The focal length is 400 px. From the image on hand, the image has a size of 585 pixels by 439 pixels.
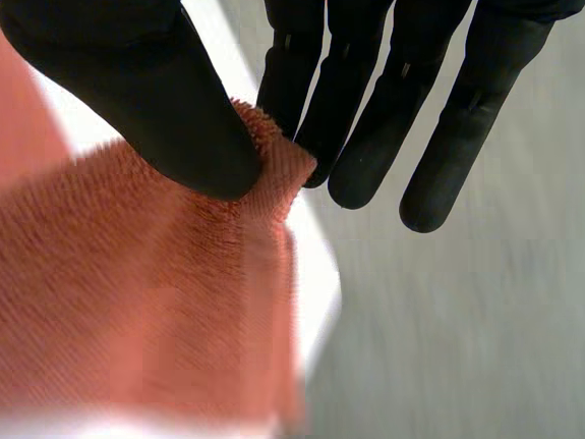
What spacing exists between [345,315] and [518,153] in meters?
0.359

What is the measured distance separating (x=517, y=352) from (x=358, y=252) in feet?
0.934

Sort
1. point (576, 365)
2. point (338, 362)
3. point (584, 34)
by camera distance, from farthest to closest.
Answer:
point (338, 362), point (576, 365), point (584, 34)

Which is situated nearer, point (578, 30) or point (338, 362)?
point (578, 30)

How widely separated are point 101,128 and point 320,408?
638mm

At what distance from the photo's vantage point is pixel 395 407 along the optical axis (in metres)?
0.685

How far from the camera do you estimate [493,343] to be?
60.7 centimetres

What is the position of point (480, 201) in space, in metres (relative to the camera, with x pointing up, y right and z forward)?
(0.026, 0.269, 0.566)

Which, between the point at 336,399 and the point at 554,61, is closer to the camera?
the point at 554,61

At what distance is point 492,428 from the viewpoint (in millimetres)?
640

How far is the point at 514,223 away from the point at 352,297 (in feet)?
0.880

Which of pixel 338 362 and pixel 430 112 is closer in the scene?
pixel 430 112

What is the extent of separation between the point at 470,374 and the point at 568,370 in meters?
0.137

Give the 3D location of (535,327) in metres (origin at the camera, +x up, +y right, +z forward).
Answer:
(-0.160, 0.361, 0.583)

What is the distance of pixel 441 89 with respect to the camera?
546 mm

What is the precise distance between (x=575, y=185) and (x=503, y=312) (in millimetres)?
206

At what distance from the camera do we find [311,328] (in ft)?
1.594

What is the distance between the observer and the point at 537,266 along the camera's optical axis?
0.562m

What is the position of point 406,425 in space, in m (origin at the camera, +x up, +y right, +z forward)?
(-0.357, 0.198, 0.687)

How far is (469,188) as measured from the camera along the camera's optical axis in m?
0.566

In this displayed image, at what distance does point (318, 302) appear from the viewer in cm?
53.1

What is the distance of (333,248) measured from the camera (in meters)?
0.650

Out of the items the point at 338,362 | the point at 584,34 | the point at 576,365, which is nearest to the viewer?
the point at 584,34
